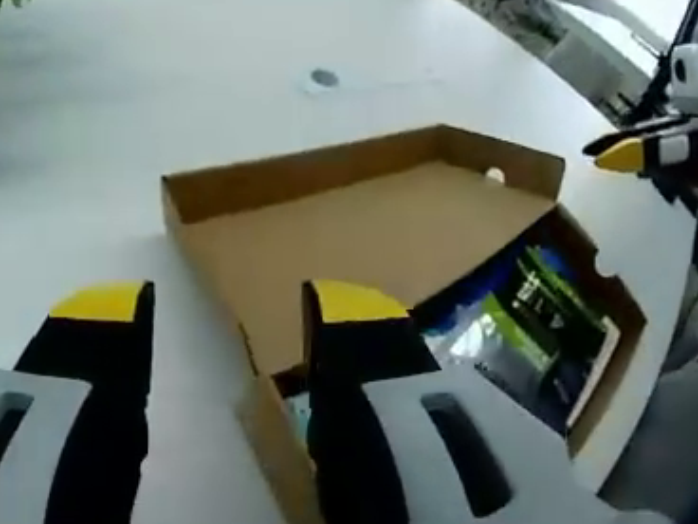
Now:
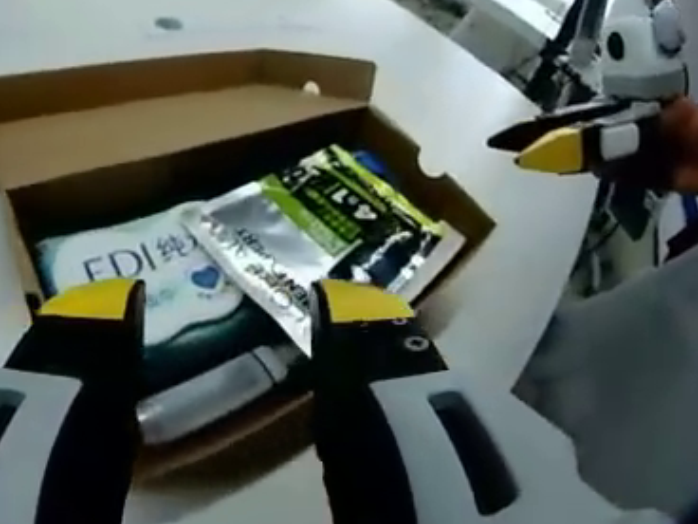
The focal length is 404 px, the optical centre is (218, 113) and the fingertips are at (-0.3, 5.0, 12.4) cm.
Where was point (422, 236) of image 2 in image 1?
[596, 338]
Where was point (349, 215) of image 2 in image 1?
[547, 325]
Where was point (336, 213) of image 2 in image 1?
[538, 324]
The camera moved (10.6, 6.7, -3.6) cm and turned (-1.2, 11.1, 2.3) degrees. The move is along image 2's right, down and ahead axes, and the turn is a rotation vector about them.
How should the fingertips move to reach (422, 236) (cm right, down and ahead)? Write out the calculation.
In image 1: (596, 338)
Lens distortion: too large to triangulate
Depth ~ 25.1 cm
Right of the camera ~ 14.5 cm
Down from the camera ~ 8.7 cm
From the fingertips = (right, down, depth) - fingertips = (14.5, 8.7, 25.1) - (-0.3, 5.0, 12.4) = (14.8, 3.7, 12.7) cm
Between the fingers? no
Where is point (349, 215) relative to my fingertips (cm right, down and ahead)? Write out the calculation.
In image 1: (547, 325)
Lens distortion: too large to triangulate
Depth ~ 25.9 cm
Right of the camera ~ 9.0 cm
Down from the camera ~ 6.9 cm
From the fingertips = (right, down, depth) - fingertips = (9.0, 6.9, 25.9) - (-0.3, 5.0, 12.4) = (9.3, 1.9, 13.5) cm
Between the fingers? no
